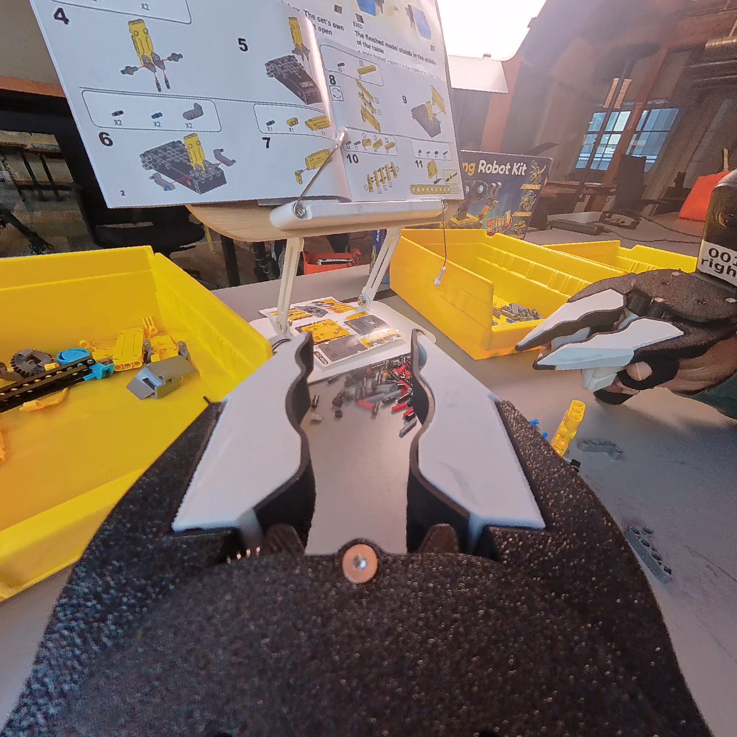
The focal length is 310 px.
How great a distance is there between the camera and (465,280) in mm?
363

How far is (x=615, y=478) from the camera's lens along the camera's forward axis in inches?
9.86

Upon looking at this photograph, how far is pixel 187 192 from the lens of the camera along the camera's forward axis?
0.206 meters

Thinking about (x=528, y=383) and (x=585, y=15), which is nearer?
(x=528, y=383)

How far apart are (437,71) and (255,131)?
27.0 cm

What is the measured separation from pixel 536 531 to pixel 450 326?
37.6cm

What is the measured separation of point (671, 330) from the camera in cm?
22.8

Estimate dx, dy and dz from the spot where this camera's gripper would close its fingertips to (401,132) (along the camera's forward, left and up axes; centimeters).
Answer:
(16.5, -3.4, 22.8)

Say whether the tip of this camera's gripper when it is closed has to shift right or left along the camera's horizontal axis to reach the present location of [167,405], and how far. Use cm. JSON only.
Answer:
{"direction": "left", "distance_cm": 18.3}

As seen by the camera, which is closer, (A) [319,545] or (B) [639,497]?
(A) [319,545]

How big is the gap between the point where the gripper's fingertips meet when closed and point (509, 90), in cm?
74.2

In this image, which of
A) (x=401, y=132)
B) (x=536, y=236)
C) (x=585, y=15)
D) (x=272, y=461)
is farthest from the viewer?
(x=536, y=236)

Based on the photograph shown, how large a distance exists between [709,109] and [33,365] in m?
7.369

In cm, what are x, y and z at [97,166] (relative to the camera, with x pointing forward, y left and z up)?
(18.3, 16.0, 12.0)

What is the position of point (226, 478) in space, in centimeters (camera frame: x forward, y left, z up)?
(7.1, 3.2, -2.5)

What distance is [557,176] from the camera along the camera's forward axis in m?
4.581

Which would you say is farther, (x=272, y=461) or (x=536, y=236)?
(x=536, y=236)

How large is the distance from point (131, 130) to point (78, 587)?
247mm

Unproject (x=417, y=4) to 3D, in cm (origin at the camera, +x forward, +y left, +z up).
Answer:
(32.9, -5.3, 38.8)

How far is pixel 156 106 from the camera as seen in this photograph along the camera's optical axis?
193mm

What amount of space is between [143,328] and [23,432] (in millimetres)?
163

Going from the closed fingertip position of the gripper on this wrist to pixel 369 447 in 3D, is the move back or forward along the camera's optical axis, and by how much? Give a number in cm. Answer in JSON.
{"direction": "forward", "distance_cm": 11.0}

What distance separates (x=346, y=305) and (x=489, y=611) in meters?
0.467

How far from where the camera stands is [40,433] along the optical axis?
0.245 metres

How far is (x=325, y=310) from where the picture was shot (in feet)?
1.518

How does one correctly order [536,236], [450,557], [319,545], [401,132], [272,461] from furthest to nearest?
1. [536,236]
2. [401,132]
3. [319,545]
4. [272,461]
5. [450,557]

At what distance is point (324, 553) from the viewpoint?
18.9 centimetres
